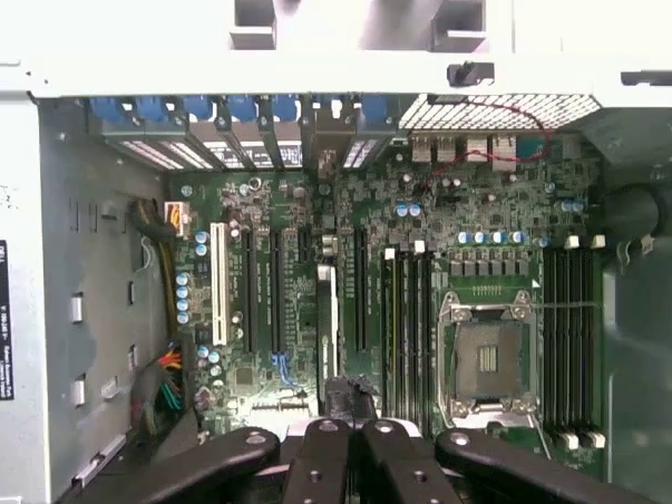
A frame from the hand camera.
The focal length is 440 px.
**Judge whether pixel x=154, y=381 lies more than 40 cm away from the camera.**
No.

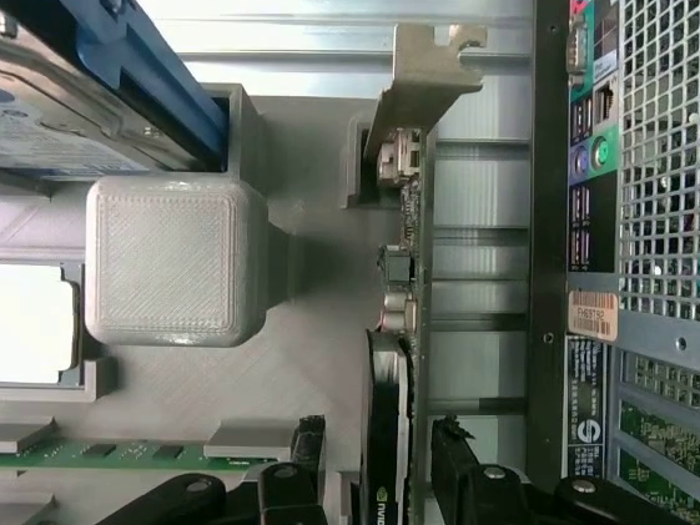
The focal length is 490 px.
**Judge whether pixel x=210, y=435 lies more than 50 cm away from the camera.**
No.

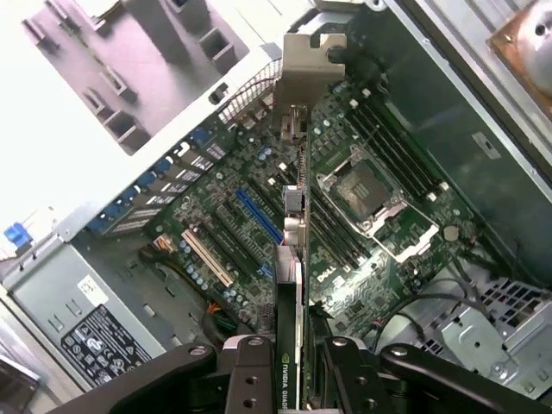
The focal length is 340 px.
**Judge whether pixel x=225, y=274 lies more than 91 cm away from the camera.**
No.

